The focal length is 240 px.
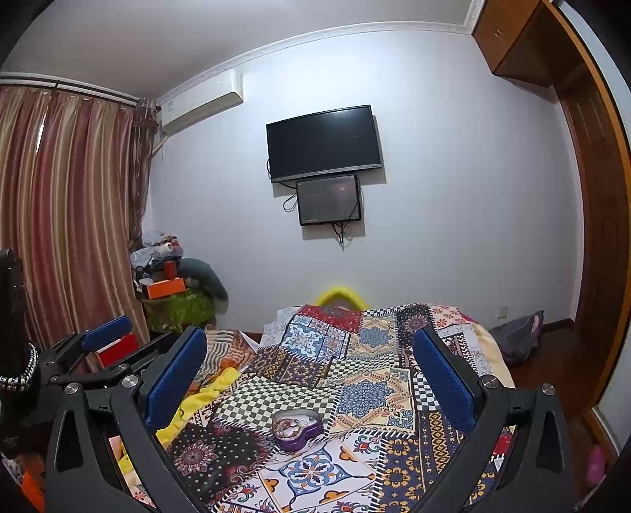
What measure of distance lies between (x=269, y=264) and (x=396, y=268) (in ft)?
2.860

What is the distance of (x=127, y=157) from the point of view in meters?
1.586

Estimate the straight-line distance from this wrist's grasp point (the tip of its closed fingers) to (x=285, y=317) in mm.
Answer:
789

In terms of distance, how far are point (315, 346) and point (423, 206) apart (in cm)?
112.2

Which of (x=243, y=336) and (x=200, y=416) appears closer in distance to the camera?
(x=200, y=416)

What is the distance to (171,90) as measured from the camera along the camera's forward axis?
1.632 metres

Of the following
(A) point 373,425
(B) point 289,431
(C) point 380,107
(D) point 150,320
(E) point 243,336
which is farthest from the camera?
(D) point 150,320

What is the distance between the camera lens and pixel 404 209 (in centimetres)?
141.4

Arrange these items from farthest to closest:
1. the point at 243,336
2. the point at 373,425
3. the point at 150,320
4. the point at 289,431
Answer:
the point at 150,320 > the point at 243,336 > the point at 289,431 > the point at 373,425

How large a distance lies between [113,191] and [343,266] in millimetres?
1914

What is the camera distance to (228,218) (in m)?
1.763

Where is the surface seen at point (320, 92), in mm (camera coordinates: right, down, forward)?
(88, -1182, 1413)

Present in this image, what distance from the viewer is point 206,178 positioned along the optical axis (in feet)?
5.795

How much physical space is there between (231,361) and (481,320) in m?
1.622

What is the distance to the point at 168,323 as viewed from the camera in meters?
1.527

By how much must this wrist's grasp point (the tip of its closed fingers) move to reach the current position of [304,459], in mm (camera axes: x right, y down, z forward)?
(-6, 280, 163)

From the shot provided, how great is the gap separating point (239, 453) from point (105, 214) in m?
1.931

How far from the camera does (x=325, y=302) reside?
1.617 m

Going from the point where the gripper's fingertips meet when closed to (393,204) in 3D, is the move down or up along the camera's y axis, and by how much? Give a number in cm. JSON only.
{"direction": "up", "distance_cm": 39.0}

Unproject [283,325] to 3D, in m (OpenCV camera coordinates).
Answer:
(-0.083, 0.225, 0.825)

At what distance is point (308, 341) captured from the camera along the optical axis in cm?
76.3

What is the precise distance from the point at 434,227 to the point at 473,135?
2.353 feet

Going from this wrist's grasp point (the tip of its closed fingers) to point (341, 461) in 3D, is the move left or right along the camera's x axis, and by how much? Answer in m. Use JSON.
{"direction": "right", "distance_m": 0.052}

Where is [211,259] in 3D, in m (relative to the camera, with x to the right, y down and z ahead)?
(-0.770, -0.015, 1.863)

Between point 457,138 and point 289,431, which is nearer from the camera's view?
point 289,431

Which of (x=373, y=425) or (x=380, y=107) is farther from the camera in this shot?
(x=380, y=107)

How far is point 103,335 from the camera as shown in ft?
0.511
